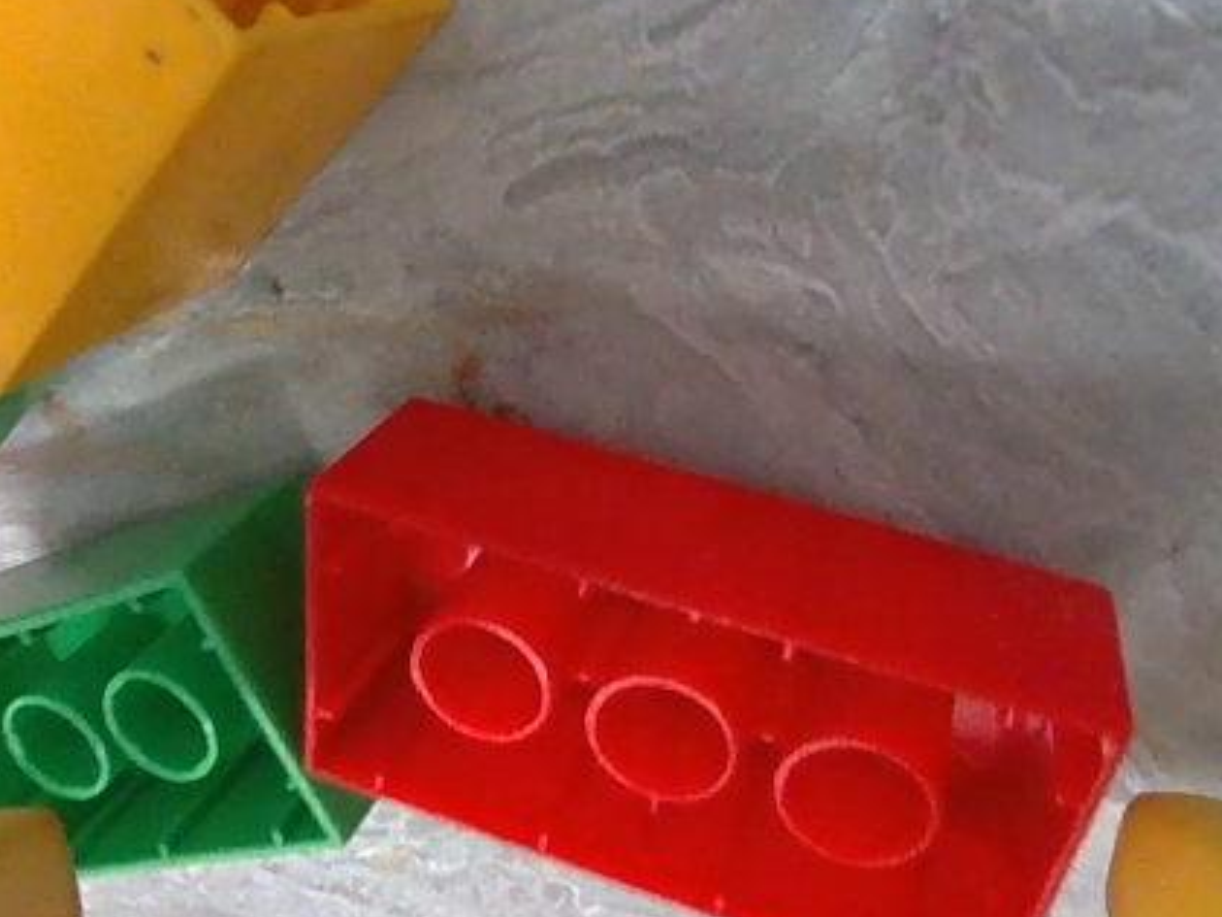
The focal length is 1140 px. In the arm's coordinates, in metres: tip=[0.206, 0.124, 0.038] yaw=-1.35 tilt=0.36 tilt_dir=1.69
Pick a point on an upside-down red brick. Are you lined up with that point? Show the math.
Upside-down red brick: at (711, 705)
Spot straight below the gripper: (623, 803)
Gap right in the image ≈ 0.008 m
Gap up in the image ≈ 0.015 m
Image right, in the arm's axes = (cos(yaw), sin(yaw)) = (cos(-1.35), sin(-1.35)) = (0.219, -0.976)
Image up, in the arm's axes = (-sin(yaw), cos(yaw)) = (0.976, 0.219)
Move = gap right × image right + gap up × image up = 0.008 × (0.219, -0.976) + 0.015 × (0.976, 0.219) = (0.016, -0.005) m
Goal = tip + move = (0.206, 0.124) + (0.016, -0.005) = (0.222, 0.119) m
Distance to move = √(0.016² + (-0.005)²) = 0.017 m
Lined up (within 0.02 m)? 0.017 < 0.02, so yes
